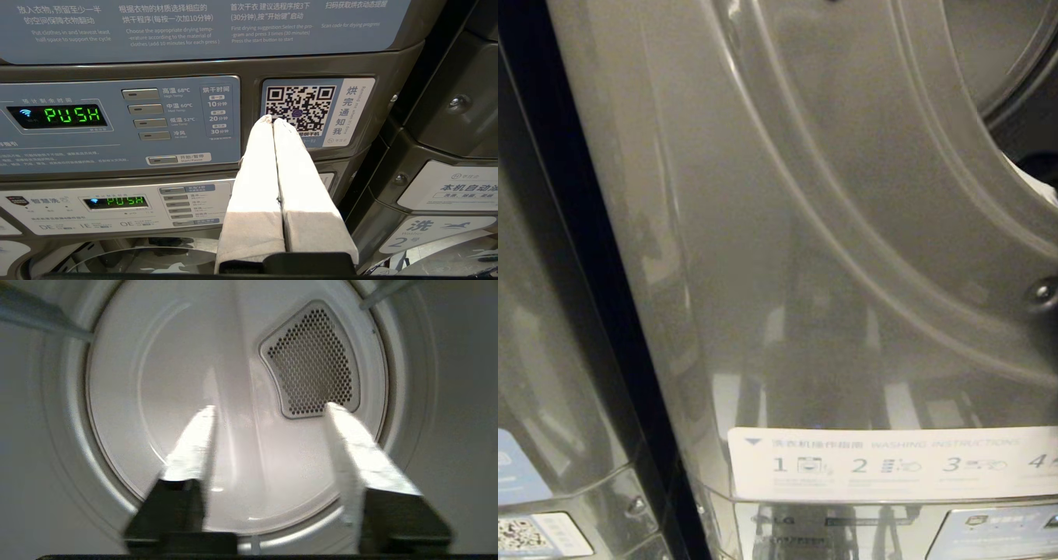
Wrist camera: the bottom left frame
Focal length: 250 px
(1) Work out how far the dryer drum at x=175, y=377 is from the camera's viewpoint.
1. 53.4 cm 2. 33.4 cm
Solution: 1.
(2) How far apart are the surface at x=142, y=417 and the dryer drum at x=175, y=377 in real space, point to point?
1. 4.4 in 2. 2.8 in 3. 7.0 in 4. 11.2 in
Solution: 1.
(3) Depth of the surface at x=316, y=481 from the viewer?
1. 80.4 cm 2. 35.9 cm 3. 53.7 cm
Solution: 3.
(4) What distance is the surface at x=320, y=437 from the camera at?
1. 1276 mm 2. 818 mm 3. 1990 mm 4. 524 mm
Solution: 4.
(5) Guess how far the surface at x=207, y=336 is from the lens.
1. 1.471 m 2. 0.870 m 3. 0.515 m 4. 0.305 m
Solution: 3.
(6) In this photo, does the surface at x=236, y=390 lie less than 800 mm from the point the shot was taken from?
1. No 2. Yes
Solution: 2.
